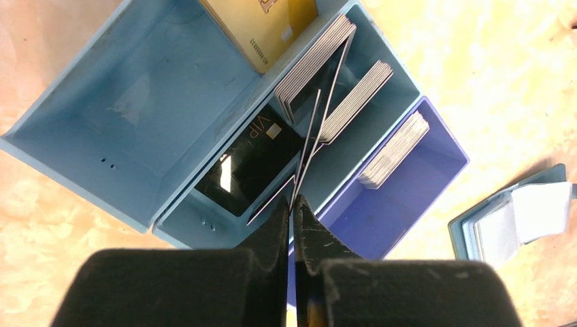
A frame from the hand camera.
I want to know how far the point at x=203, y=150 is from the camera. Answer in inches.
6.7 in
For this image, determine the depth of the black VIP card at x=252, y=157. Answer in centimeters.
23.8 cm
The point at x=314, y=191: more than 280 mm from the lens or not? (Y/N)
N
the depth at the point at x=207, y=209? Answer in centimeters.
22.6 cm
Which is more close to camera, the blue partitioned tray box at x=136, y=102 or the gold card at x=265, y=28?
The gold card
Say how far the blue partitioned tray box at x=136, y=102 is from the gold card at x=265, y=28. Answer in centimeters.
10.3 cm
